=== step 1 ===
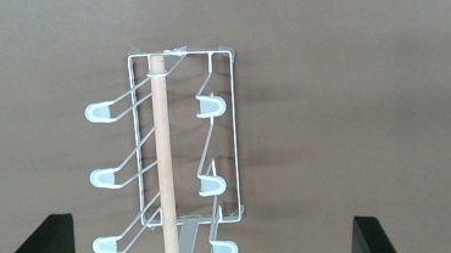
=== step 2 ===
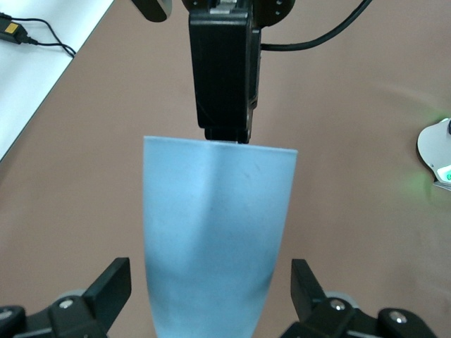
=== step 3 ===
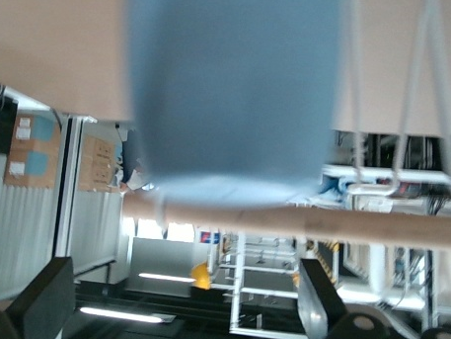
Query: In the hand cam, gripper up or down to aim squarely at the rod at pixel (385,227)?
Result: For the jaws to point directly at the rod at pixel (385,227), the camera frame direction is up.
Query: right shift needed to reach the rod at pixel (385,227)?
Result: Yes.
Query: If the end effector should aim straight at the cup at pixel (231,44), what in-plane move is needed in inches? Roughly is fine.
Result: To face the cup at pixel (231,44) head-on, the hand should translate 1 inch right and 4 inches up.
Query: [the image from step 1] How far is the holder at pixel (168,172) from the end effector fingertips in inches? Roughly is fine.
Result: Distance from the fingertips to the holder at pixel (168,172): 11 inches.
